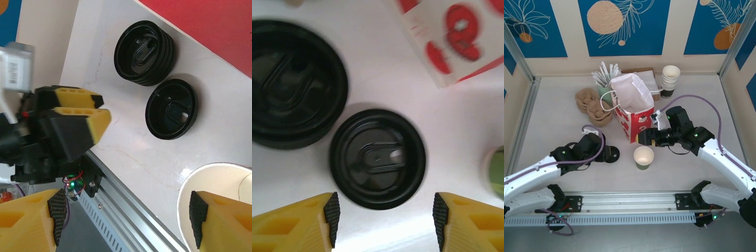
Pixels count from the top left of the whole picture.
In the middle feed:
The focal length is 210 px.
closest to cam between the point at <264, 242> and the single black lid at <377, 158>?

the point at <264, 242>

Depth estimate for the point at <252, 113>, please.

0.139 metres

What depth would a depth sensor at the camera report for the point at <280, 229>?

0.070 metres

